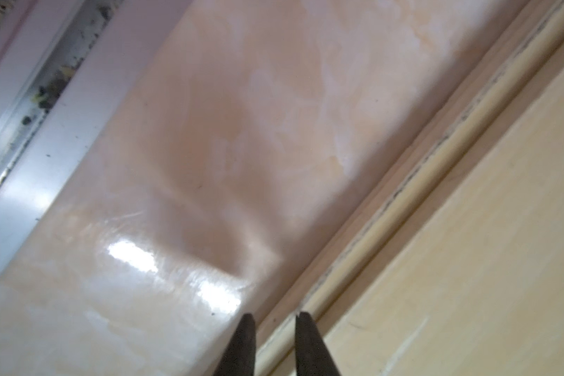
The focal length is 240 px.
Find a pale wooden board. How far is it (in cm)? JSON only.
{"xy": [339, 253], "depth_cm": 10.3}
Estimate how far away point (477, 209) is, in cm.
11.0
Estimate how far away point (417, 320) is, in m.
0.121
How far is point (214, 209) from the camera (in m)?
0.094
